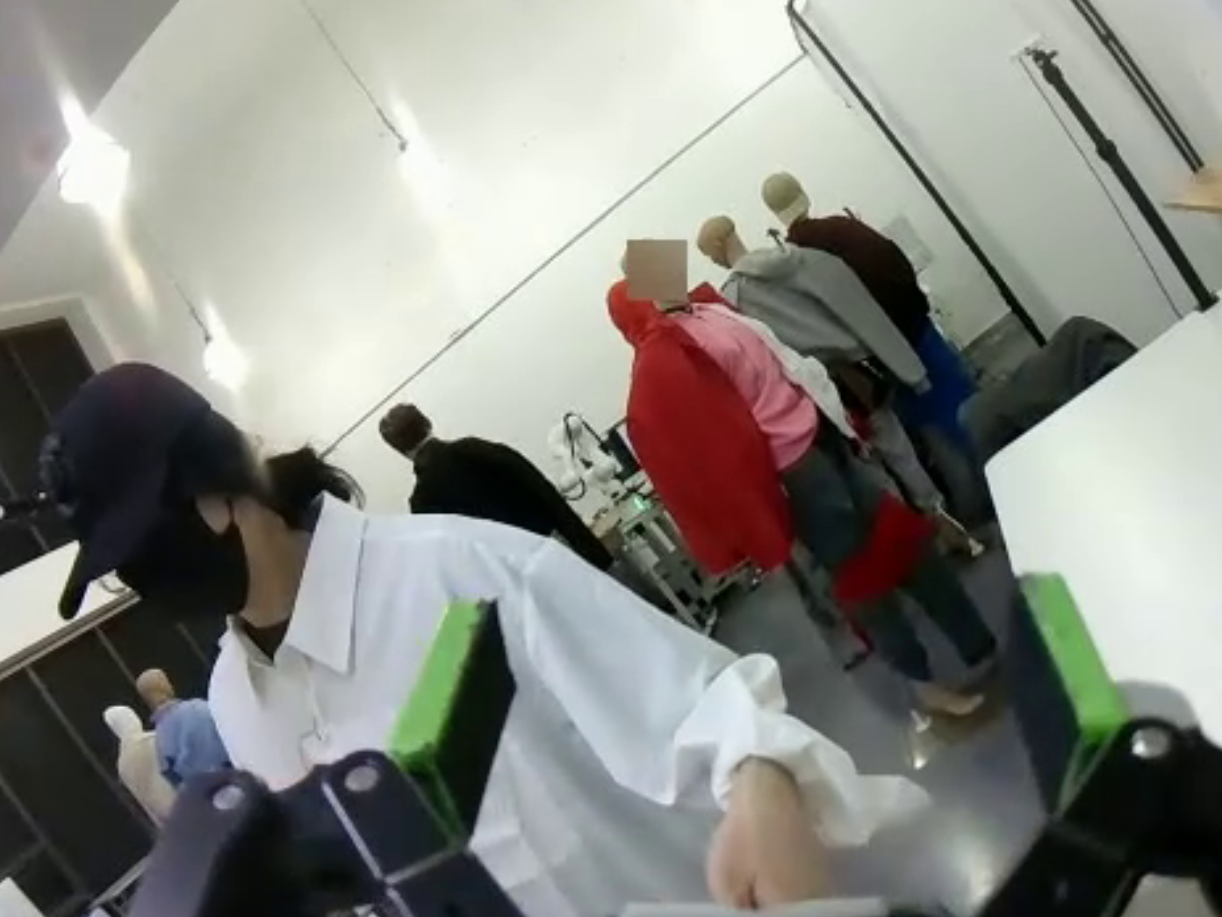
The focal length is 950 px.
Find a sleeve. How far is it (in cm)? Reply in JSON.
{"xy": [830, 280], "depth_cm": 333.3}
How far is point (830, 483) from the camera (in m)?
2.45
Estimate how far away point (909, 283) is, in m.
3.46
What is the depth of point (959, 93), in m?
3.56
